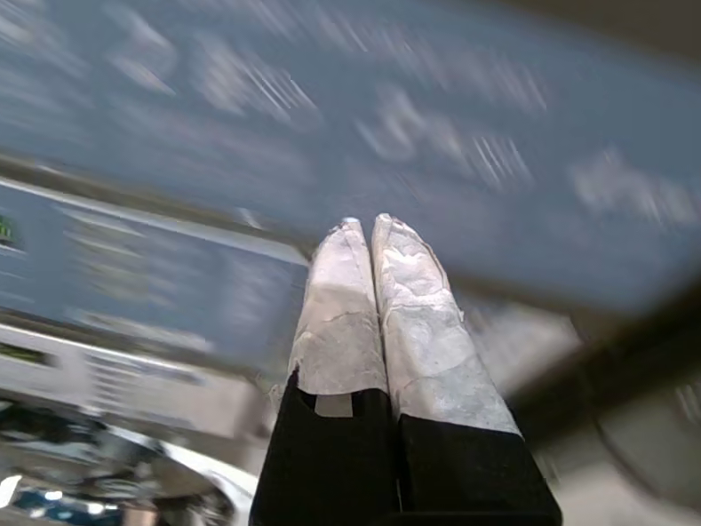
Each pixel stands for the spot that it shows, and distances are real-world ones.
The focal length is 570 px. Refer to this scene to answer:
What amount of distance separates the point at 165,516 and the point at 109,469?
157 mm

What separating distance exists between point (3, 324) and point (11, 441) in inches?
14.95

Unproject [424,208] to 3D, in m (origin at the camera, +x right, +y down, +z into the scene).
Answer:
(0.023, -0.017, 0.184)

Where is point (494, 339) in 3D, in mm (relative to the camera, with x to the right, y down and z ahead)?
(63, 34, 260)

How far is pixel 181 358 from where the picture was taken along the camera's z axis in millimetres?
296

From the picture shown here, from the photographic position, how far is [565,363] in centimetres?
26.9

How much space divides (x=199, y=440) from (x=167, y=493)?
316mm

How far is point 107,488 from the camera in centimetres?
66.5

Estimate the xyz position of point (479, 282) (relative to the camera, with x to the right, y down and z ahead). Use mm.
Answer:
(48, 7, 220)

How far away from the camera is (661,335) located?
30.3 centimetres

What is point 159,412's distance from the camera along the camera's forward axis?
0.37m

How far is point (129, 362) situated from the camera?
0.31 metres

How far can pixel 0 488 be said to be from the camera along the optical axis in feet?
2.27

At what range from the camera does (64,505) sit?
2.325 ft

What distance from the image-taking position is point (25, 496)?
69.4cm
